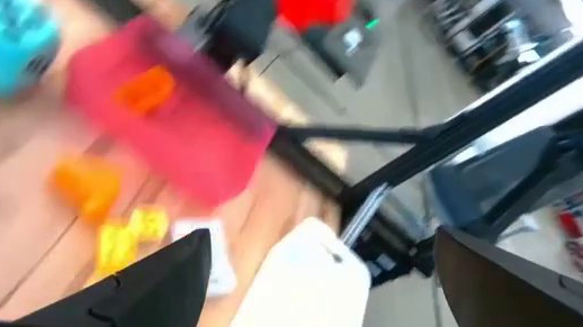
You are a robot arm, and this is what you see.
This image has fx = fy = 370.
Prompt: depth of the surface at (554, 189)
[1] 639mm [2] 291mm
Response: [1] 639mm

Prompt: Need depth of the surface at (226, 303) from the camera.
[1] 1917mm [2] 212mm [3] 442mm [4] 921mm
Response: [3] 442mm

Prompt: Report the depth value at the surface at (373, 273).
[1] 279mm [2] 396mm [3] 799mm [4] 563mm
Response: [3] 799mm

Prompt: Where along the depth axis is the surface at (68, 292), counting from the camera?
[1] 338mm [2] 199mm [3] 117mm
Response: [1] 338mm

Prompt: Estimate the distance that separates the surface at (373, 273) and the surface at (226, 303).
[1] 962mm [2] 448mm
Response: [2] 448mm

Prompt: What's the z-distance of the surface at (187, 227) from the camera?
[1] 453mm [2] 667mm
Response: [1] 453mm

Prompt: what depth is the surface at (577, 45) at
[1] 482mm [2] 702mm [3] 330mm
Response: [1] 482mm

